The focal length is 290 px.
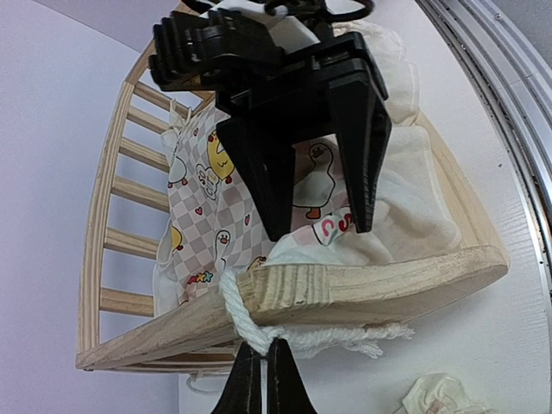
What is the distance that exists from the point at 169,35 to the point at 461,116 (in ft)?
1.26

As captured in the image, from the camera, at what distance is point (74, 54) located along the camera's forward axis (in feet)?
2.17

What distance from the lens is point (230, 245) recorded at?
24.7 centimetres

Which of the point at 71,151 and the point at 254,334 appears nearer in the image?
the point at 254,334

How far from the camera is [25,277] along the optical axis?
0.45 meters

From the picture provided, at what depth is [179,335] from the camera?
11.4 cm

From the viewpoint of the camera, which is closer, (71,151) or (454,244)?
(454,244)

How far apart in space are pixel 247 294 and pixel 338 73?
0.386 ft

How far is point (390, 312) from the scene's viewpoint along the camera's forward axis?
136 mm

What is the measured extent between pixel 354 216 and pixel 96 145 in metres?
0.72

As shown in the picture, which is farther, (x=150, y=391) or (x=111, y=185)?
(x=150, y=391)

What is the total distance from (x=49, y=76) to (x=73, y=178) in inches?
12.40

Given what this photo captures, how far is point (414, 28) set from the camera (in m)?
0.42

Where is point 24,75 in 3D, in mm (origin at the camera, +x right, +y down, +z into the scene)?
(-640, -333, 538)

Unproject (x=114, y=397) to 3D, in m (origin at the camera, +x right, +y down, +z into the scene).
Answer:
(-0.338, 0.430, 0.488)

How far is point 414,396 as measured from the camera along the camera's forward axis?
253 millimetres

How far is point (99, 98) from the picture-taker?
0.70 m
